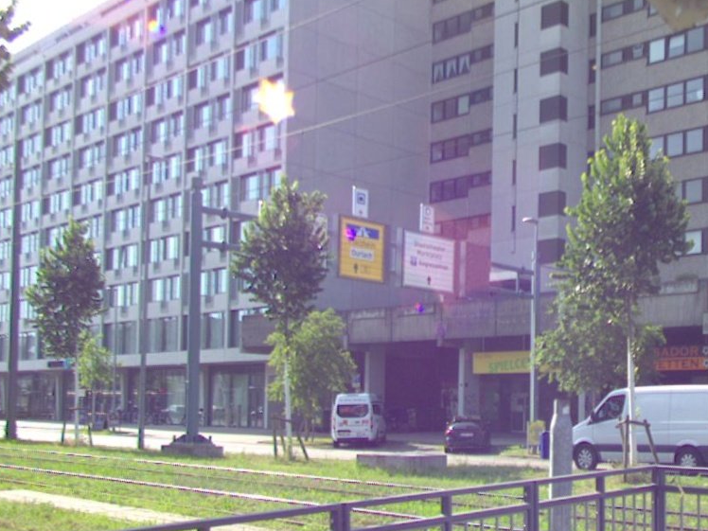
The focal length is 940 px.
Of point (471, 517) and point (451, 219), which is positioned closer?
point (471, 517)

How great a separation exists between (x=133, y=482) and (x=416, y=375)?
4736cm

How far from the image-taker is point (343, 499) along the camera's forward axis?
14.7 m

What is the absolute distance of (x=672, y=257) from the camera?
17626 millimetres

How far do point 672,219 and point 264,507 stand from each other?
9344 millimetres

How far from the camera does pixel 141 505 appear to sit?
13872 millimetres

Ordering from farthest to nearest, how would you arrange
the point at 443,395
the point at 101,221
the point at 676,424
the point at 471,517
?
the point at 101,221 → the point at 443,395 → the point at 676,424 → the point at 471,517

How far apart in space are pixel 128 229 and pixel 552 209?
1339 inches

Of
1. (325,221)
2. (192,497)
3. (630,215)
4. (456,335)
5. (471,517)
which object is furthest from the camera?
(456,335)

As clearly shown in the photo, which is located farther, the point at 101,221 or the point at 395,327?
the point at 101,221

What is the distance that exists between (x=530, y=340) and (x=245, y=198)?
89.2 feet

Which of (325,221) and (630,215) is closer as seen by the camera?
(630,215)

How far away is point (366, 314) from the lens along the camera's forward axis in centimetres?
5059

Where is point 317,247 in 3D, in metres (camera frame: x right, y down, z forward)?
(-1.02, -0.49, 28.97)

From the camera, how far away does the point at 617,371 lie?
3292cm

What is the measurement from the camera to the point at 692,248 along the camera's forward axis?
17772 mm

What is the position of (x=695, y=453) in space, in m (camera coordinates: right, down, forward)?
(8.60, 4.59, 22.66)

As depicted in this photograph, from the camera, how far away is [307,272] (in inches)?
957

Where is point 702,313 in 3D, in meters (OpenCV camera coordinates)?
(13.52, 1.75, 35.26)

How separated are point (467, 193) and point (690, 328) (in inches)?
1168

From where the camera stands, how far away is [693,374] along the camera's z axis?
37.0 m

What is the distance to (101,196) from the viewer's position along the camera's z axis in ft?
256

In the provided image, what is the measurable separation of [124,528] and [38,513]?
1.99 meters
